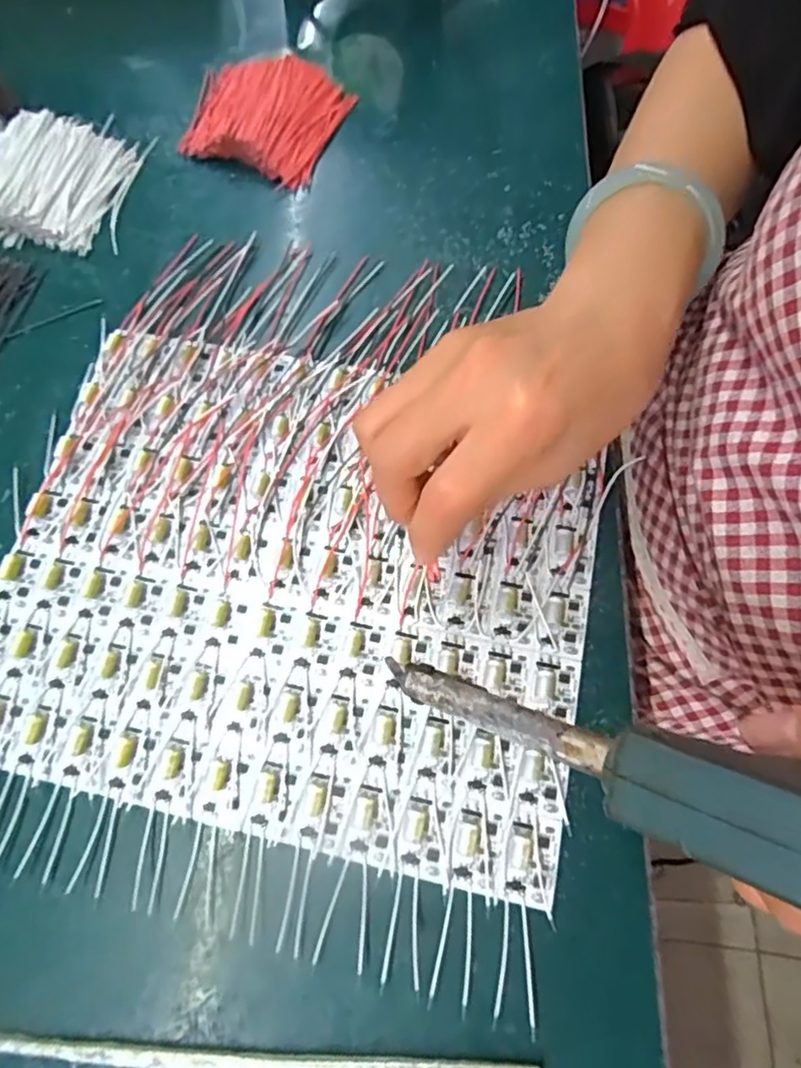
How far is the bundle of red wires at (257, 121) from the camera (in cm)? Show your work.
Endpoints: (203, 89), (328, 144)
Real span ≈ 9.3 cm
Span in the image = √((328 - 203)² + (144 - 89)²) = 137 px
Focal length ≈ 630 px
Distance = focal length × real span / span in the image = 630 × 9.3 / 137 = 42.8 cm
